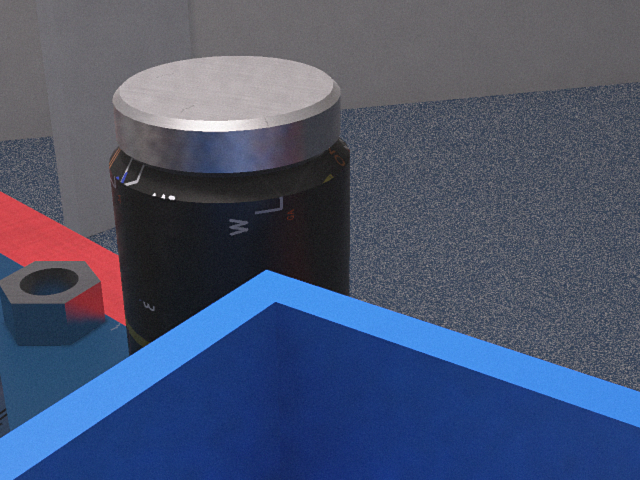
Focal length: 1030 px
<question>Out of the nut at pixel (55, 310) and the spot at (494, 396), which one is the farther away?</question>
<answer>nut at pixel (55, 310)</answer>
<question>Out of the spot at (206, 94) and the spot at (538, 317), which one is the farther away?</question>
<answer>spot at (538, 317)</answer>
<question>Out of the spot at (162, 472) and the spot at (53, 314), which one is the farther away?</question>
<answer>spot at (53, 314)</answer>
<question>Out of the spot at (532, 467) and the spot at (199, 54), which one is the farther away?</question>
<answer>spot at (199, 54)</answer>
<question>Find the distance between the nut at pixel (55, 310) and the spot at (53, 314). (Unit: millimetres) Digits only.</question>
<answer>2</answer>
